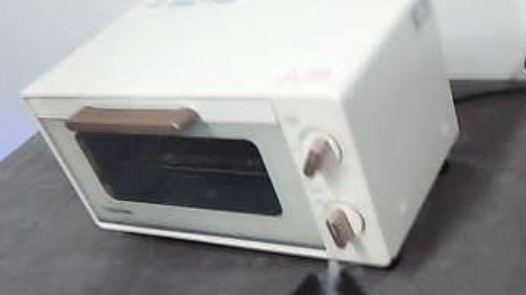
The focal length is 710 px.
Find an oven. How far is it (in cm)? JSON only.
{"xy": [264, 115], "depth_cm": 56.5}
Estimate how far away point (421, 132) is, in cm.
66.2
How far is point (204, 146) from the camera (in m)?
0.630
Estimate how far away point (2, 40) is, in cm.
123.3
